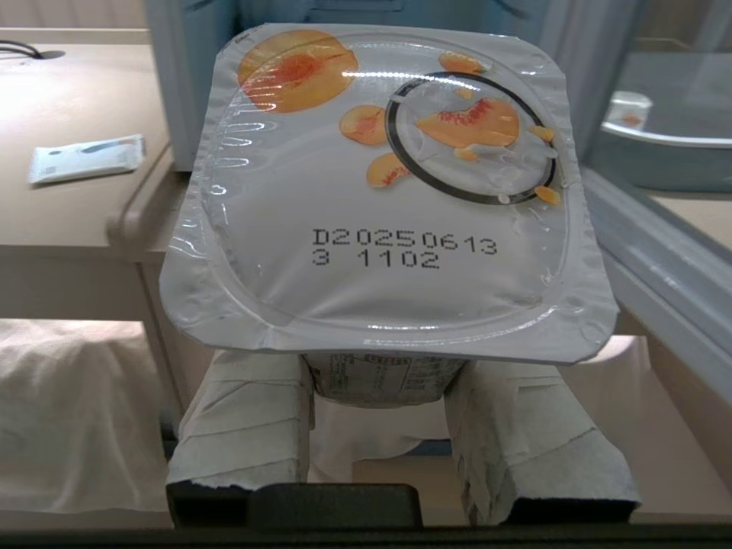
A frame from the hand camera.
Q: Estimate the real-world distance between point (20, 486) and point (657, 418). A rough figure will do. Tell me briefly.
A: approx 109 cm
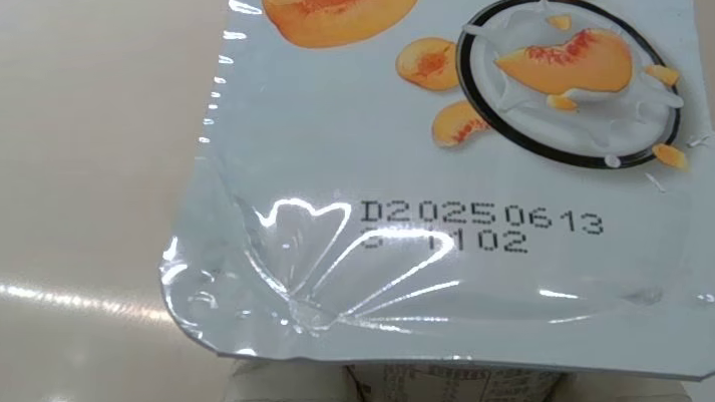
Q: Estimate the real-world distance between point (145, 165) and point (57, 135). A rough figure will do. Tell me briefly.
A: approx 4 cm
